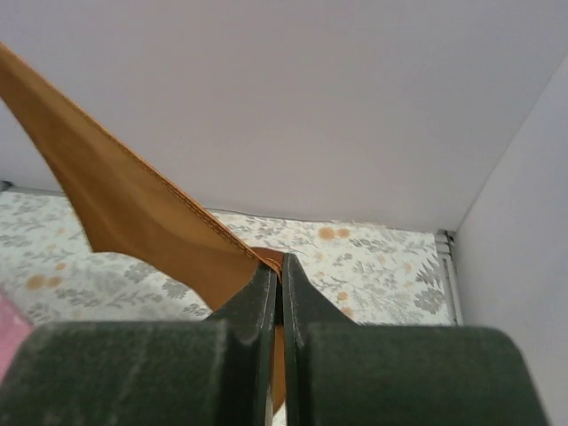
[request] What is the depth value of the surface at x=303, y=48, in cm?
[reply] 56.3 centimeters.
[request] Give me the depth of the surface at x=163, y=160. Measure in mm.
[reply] 791 millimeters.
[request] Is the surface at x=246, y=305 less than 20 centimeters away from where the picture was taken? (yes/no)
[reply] Yes.
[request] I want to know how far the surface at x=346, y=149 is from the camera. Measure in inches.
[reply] 27.6 inches.
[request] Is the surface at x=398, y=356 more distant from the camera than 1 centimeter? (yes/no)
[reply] Yes.
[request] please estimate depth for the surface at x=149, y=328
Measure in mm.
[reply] 34 millimeters.
